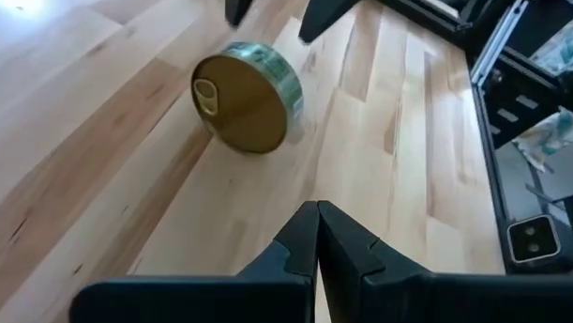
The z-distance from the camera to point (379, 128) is 348 mm.
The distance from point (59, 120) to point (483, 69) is 595 mm.
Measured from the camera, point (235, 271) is 205 mm away.
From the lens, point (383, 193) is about 293 mm away.
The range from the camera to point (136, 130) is 238 mm.
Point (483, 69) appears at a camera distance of 512 mm.
